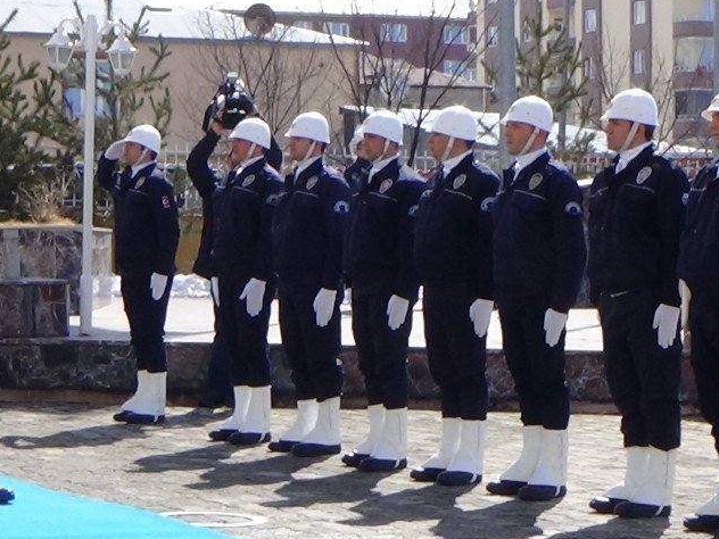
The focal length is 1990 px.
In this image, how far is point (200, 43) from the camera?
200ft

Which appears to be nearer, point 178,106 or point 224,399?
point 224,399

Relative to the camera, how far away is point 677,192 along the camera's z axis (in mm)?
10443

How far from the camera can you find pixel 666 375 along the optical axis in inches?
413

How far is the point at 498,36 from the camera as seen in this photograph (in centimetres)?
2286

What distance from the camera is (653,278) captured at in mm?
10466

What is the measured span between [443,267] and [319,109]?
147 feet

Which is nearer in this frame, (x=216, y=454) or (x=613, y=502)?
(x=613, y=502)

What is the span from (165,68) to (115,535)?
54804mm

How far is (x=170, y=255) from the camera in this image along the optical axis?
48.0 ft

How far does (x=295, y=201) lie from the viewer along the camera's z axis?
13.1 meters

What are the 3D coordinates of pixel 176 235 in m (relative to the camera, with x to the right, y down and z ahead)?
(-1.35, -0.25, 14.73)

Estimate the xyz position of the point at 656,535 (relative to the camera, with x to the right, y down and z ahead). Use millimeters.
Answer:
(1483, 1325, 10022)

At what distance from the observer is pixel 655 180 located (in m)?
10.5

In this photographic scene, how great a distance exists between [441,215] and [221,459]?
2315 mm

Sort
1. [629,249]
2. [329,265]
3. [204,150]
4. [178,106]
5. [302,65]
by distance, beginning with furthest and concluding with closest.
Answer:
[178,106], [302,65], [204,150], [329,265], [629,249]

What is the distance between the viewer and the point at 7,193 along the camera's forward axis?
2747 centimetres

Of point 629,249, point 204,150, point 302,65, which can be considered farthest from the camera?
point 302,65

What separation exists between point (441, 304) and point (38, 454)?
297cm

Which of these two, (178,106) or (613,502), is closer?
(613,502)

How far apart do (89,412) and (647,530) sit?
6.44 meters

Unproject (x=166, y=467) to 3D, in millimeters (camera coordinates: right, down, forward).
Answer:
(-1193, 1229, 12300)

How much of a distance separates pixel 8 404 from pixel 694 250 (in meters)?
7.51
